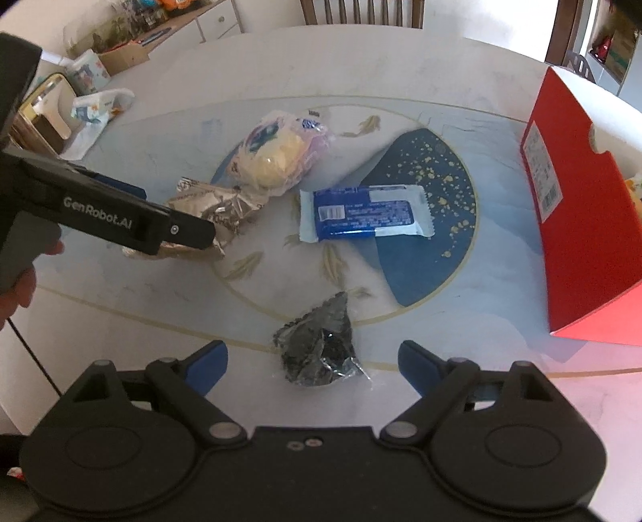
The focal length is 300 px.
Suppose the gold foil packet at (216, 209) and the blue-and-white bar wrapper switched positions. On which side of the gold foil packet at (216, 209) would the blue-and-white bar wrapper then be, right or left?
left
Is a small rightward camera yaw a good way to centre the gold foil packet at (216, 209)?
no
